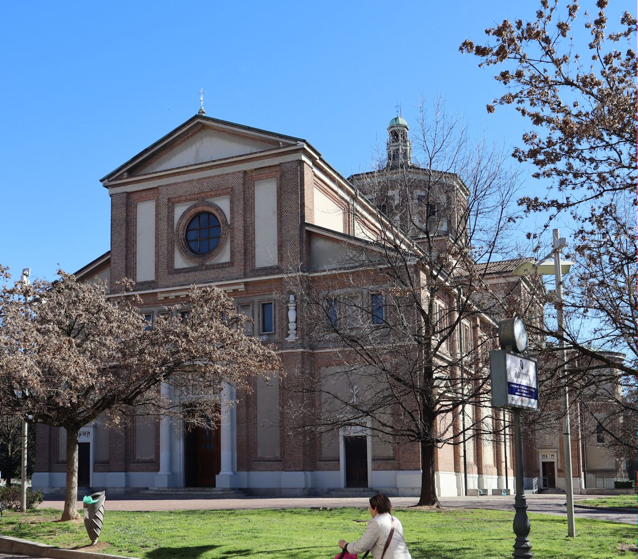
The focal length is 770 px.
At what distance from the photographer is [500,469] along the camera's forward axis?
4744cm

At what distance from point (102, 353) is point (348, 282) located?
16186mm

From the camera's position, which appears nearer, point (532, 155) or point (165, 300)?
point (532, 155)

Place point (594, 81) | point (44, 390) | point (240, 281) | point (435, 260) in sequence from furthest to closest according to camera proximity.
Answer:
point (240, 281), point (435, 260), point (44, 390), point (594, 81)

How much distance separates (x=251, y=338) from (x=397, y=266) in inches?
274

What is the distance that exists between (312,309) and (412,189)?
17.8ft

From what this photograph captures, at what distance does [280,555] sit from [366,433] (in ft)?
62.7

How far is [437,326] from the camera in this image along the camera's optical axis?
1013 inches

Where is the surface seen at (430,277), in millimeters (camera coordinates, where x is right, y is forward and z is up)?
(3191, 21906, 47)

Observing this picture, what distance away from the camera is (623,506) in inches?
1182

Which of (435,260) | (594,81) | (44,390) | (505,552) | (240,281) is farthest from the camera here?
(240,281)

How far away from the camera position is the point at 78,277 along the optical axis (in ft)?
133

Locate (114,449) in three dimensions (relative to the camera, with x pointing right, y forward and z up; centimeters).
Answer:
(-985, 3694, -819)

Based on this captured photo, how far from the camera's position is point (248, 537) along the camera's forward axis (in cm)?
1509

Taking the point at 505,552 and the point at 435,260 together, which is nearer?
the point at 505,552

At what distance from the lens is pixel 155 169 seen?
39.5 m

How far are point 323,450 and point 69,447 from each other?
15732 millimetres

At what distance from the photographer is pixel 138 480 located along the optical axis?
119ft

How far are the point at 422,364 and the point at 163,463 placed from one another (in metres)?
17.4

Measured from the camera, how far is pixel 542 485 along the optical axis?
5459 centimetres

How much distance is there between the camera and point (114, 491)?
3612cm

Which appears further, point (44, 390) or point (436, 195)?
point (436, 195)

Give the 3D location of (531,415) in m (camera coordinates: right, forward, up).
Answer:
(5.77, 20.83, -3.71)
